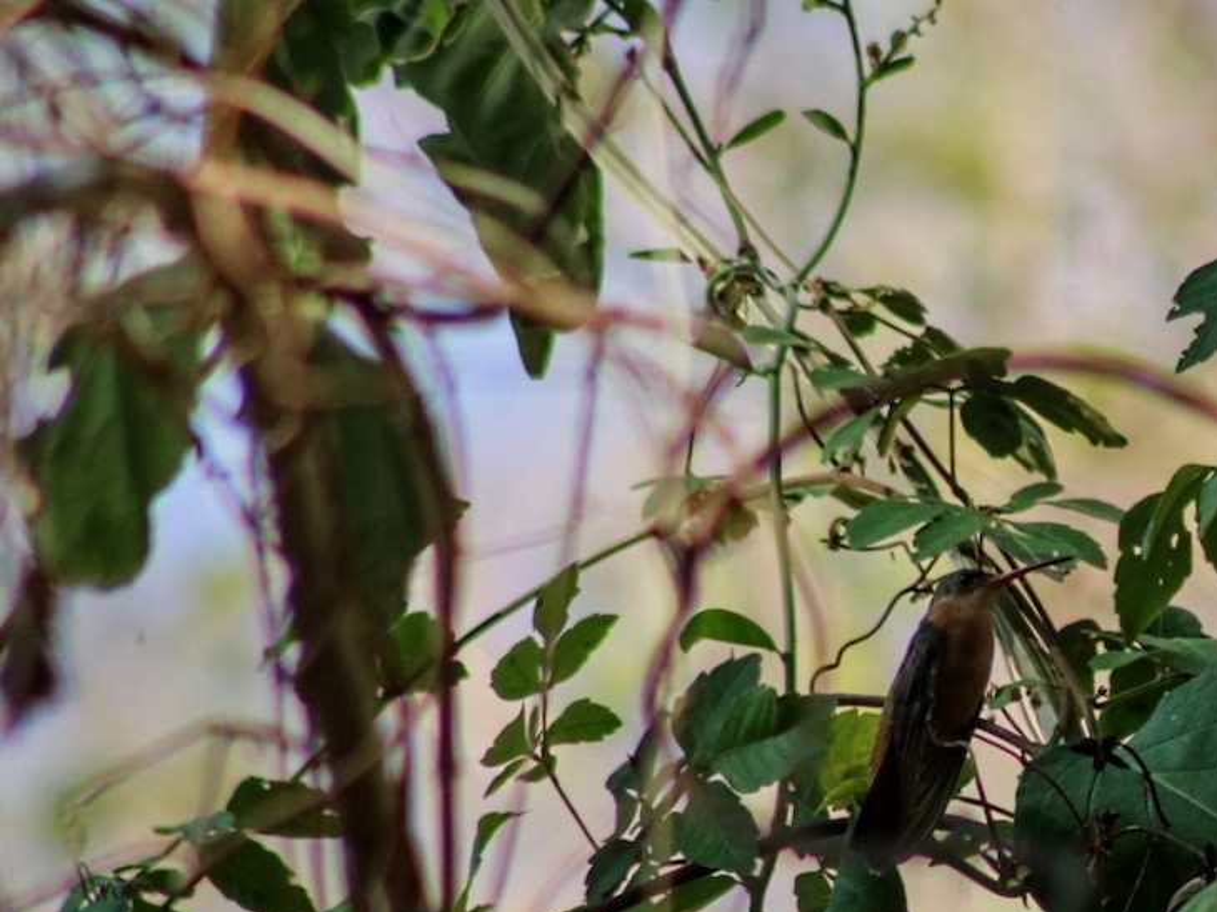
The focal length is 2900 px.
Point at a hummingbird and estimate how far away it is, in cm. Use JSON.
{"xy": [932, 716], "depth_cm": 73.6}
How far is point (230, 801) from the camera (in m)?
0.739
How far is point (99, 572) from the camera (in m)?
0.639
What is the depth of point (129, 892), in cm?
74.0
